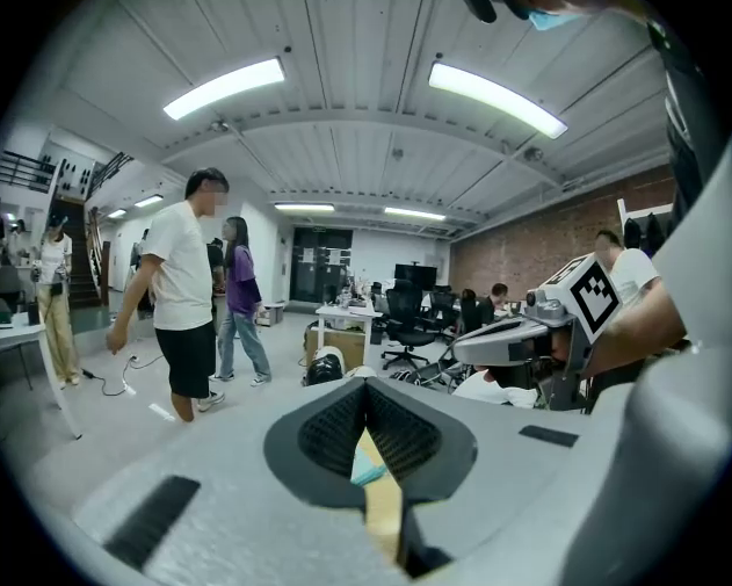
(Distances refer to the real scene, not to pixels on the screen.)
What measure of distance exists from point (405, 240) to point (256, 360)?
4.526 metres

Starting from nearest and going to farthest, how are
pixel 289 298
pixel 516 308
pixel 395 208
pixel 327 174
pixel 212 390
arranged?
pixel 212 390 → pixel 516 308 → pixel 327 174 → pixel 395 208 → pixel 289 298

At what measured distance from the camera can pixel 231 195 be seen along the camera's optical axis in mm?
2602

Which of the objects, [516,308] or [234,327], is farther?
[516,308]

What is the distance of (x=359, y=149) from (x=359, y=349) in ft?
8.848

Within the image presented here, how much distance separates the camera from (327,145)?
199.0 centimetres

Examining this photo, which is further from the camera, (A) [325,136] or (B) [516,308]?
(B) [516,308]

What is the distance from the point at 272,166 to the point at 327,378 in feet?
11.002

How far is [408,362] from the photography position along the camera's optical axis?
242.1 centimetres

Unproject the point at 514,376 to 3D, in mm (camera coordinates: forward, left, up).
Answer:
(162, -179, -101)

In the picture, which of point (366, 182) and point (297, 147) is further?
point (366, 182)

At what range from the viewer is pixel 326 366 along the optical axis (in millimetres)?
1431

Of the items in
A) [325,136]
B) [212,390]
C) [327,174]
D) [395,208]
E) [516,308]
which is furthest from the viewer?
[395,208]

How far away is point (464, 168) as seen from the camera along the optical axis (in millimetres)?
2150

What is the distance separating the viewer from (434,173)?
244.1cm

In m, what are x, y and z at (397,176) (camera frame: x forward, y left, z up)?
(2.706, -0.551, 2.031)

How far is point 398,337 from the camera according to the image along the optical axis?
86.18 inches

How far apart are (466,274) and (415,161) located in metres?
3.128

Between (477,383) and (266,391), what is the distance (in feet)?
6.017

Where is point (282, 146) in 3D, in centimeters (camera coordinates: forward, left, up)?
(194.1, 120.6, 212.2)

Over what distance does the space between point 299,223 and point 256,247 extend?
5.831 ft

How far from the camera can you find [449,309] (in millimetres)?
3554

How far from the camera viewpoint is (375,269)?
4.868 meters
